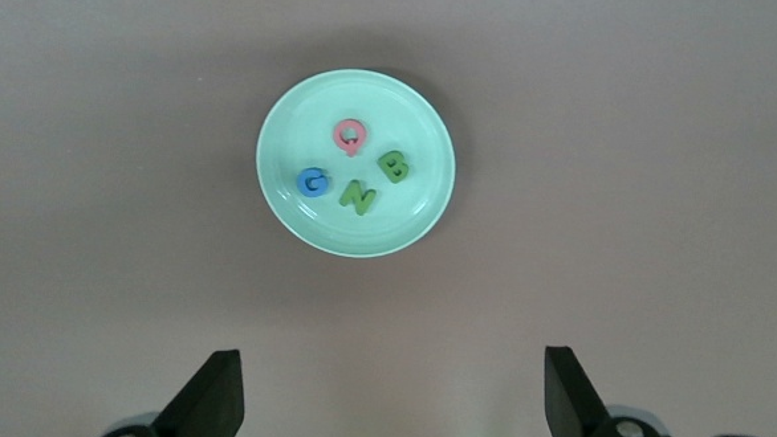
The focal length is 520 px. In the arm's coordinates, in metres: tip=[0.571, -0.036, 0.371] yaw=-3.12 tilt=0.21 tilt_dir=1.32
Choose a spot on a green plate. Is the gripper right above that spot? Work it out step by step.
Green plate: pixel (414, 122)
Where the gripper would land: (432, 118)
Error right in the image ≈ -0.018 m
Error up in the image ≈ -0.007 m
Image right, in the arm's axes = (cos(yaw), sin(yaw)) = (cos(-3.12), sin(-3.12)) = (-1.000, -0.022)
Image up, in the arm's axes = (-sin(yaw), cos(yaw)) = (0.022, -1.000)
Move = error right × image right + error up × image up = -0.018 × (-1.000, -0.022) + (-0.007) × (0.022, -1.000) = (0.018, 0.007) m
Goal = tip + move = (0.571, -0.036) + (0.018, 0.007) = (0.589, -0.029) m
Length of the move = √(0.018² + 0.007²) = 0.019 m
Lined up (within 0.02 m)? 0.019 < 0.02, so yes
